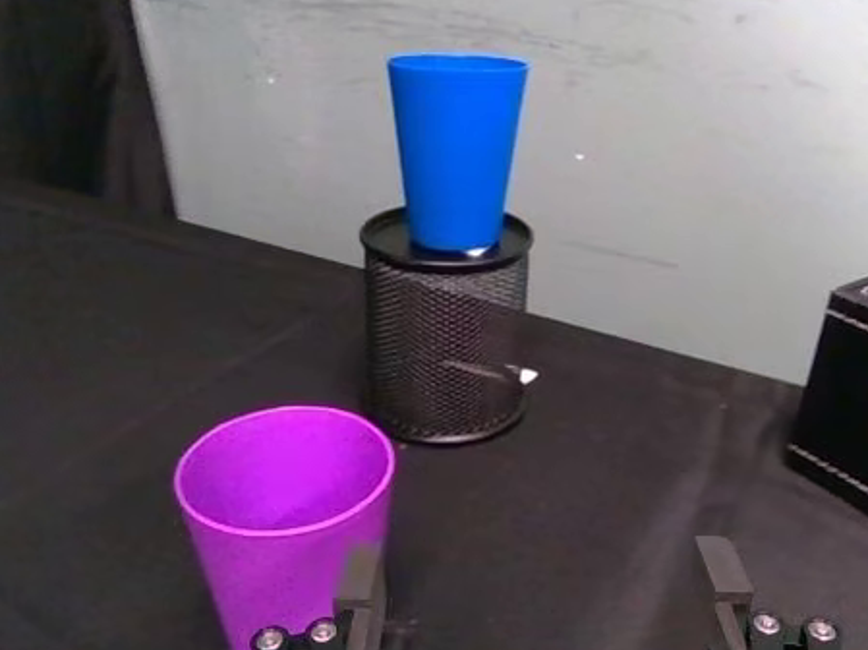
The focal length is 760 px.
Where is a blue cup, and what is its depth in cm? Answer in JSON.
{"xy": [455, 101], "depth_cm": 31.6}
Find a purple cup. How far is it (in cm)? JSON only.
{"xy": [283, 488], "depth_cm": 25.9}
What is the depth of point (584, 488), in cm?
35.2
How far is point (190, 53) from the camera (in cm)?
96.7
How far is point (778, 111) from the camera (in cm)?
63.8
